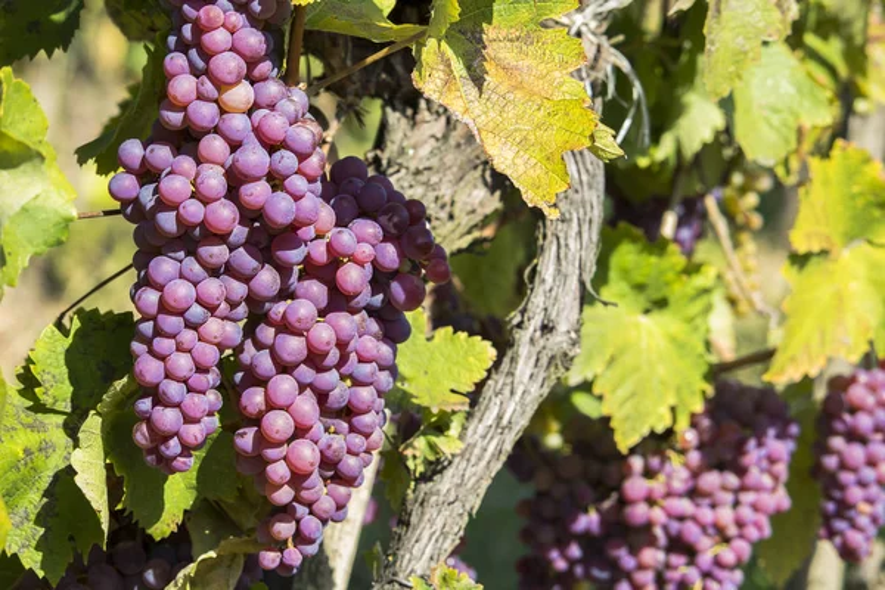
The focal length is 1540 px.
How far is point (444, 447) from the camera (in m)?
0.75
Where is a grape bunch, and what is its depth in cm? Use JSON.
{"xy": [329, 356], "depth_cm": 64.6}
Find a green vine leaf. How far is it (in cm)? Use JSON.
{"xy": [646, 337], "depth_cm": 92.3}
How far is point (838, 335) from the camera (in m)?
0.93
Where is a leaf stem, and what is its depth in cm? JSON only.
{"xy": [733, 260], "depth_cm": 106.5}
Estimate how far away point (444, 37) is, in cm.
66.6
